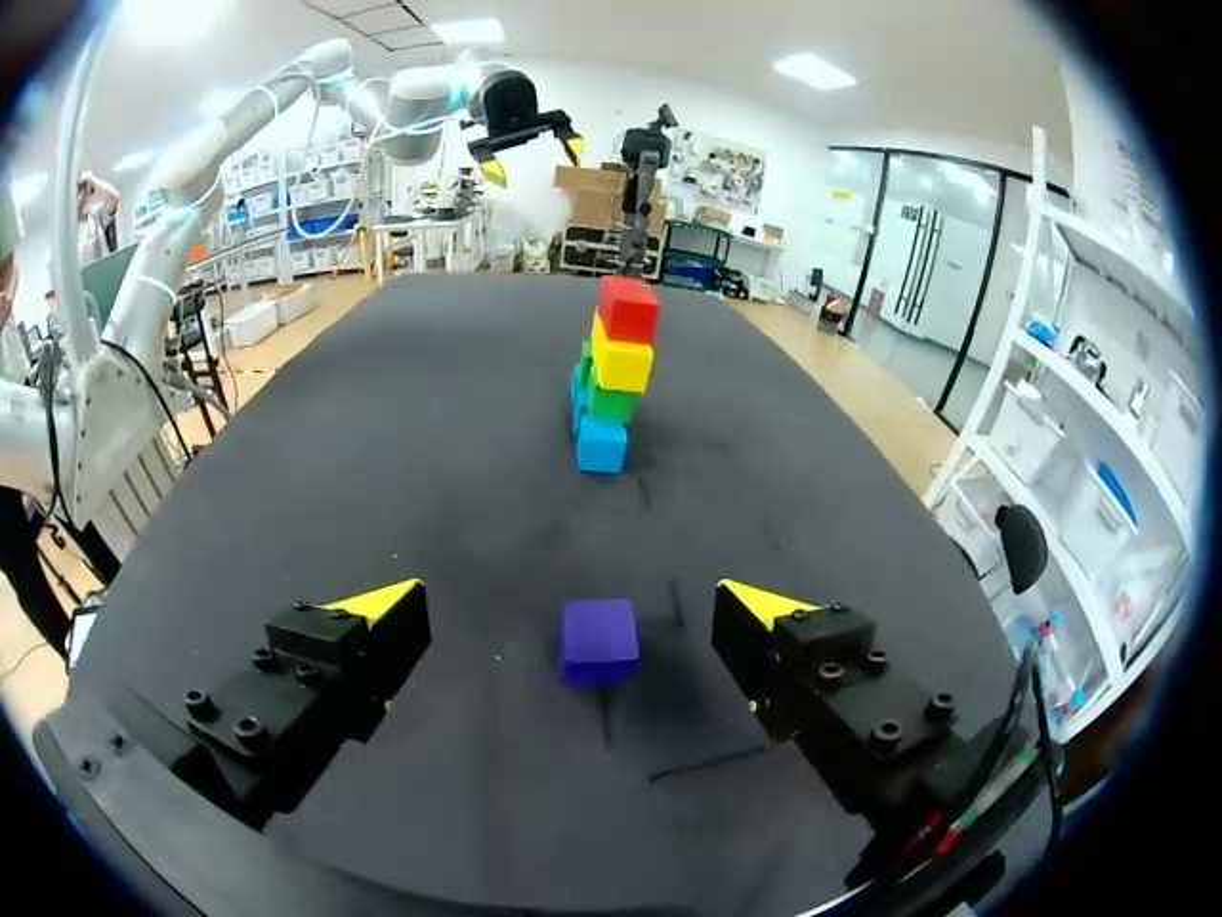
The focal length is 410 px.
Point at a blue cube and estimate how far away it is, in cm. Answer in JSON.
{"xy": [600, 440], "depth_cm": 27.2}
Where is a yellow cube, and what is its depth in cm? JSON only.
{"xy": [621, 363], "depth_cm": 25.5}
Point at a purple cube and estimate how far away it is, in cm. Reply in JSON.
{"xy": [600, 654], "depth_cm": 14.6}
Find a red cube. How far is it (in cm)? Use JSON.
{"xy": [631, 310], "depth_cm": 24.6}
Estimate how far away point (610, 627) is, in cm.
15.6
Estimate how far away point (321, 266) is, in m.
3.47
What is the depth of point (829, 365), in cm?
274.6
